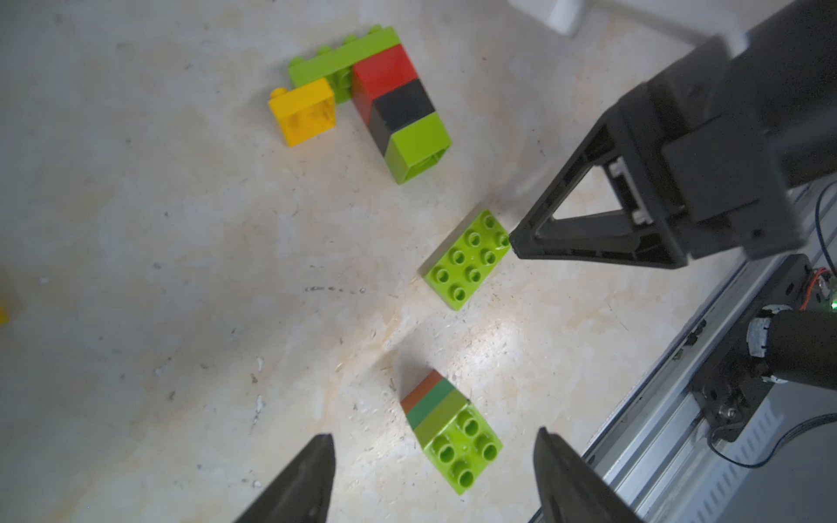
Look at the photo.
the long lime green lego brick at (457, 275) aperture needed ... 3.0 centimetres
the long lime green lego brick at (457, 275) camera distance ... 19.2 centimetres
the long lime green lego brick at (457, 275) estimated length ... 6.3 centimetres
